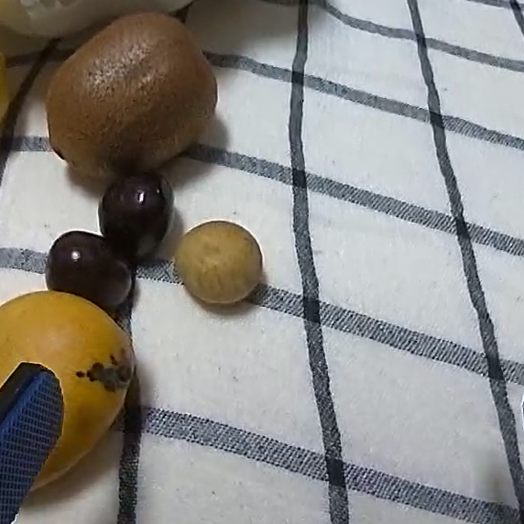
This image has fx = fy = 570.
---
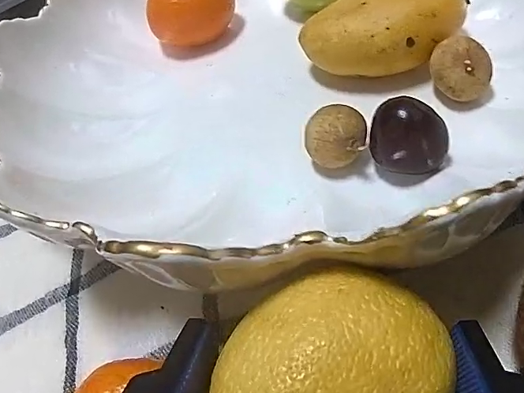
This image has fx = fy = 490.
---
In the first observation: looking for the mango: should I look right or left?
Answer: Left
